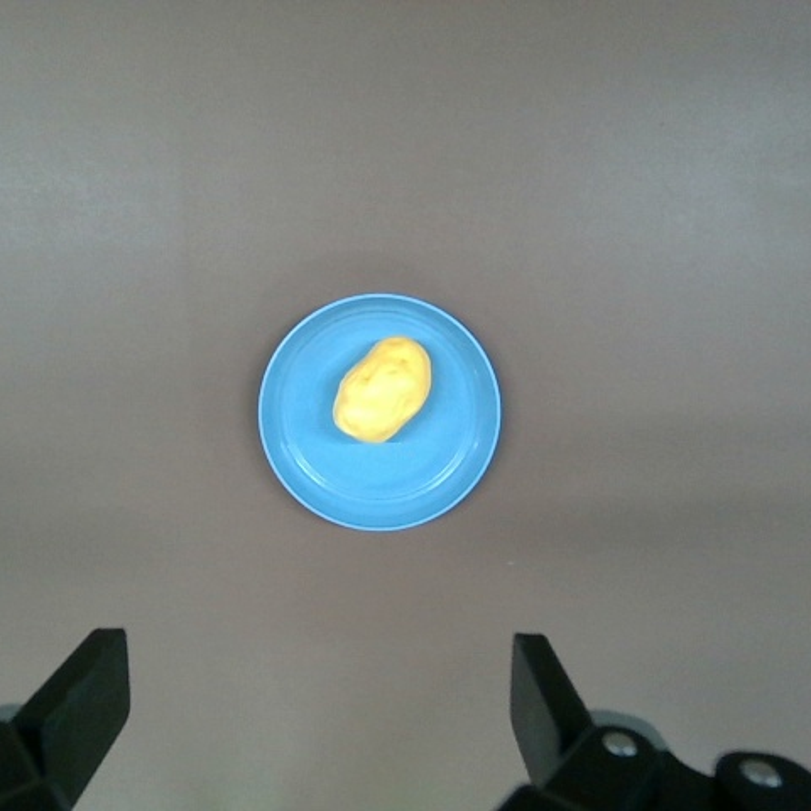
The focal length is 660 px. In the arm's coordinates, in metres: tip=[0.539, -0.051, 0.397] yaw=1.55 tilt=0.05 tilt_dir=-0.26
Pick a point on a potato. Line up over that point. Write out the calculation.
Potato: at (382, 387)
Going straight down, the gripper lands at: (356, 410)
Offset right in the picture ≈ 0.021 m
Offset up in the picture ≈ 0.017 m
Picture right, in the arm's axes = (cos(yaw), sin(yaw)) = (cos(1.55), sin(1.55)) = (0.021, 1.000)
Picture up, in the arm's axes = (-sin(yaw), cos(yaw)) = (-1.000, 0.021)
Move = offset right × picture right + offset up × picture up = 0.021 × (0.021, 1.000) + 0.017 × (-1.000, 0.021) = (-0.017, 0.021) m
Target = tip + move = (0.539, -0.051) + (-0.017, 0.021) = (0.522, -0.030) m
Distance to move = √((-0.017)² + 0.021²) = 0.027 m
Lined up already (within 0.02 m)? 0.027 ≥ 0.02, so no
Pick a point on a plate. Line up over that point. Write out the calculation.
Plate: at (306, 467)
Going straight down, the gripper lands at: (356, 410)
Offset right in the picture ≈ -0.044 m
Offset up in the picture ≈ -0.058 m
Picture right, in the arm's axes = (cos(yaw), sin(yaw)) = (cos(1.55), sin(1.55)) = (0.021, 1.000)
Picture up, in the arm's axes = (-sin(yaw), cos(yaw)) = (-1.000, 0.021)
Move = offset right × picture right + offset up × picture up = -0.044 × (0.021, 1.000) + (-0.058) × (-1.000, 0.021) = (0.057, -0.045) m
Target = tip + move = (0.539, -0.051) + (0.057, -0.045) = (0.596, -0.096) m
Distance to move = √(0.057² + (-0.045)²) = 0.073 m
Lined up already (within 0.02 m)? 0.073 ≥ 0.02, so no
